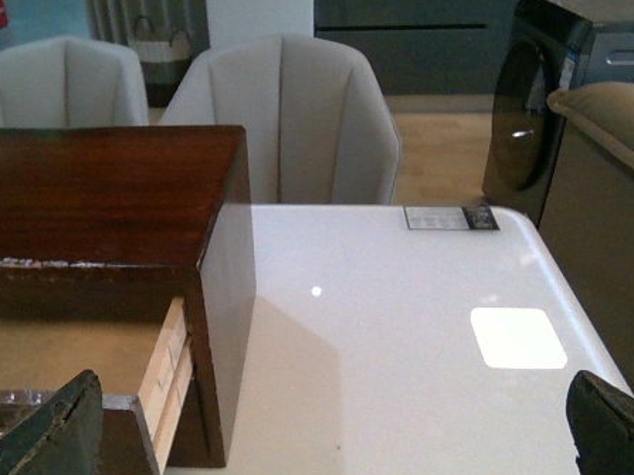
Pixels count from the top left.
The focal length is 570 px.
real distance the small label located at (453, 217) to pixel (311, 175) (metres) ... 0.447
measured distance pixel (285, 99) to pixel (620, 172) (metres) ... 0.872
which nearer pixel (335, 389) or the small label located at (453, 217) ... pixel (335, 389)
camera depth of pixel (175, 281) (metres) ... 0.364
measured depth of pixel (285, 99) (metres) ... 1.216
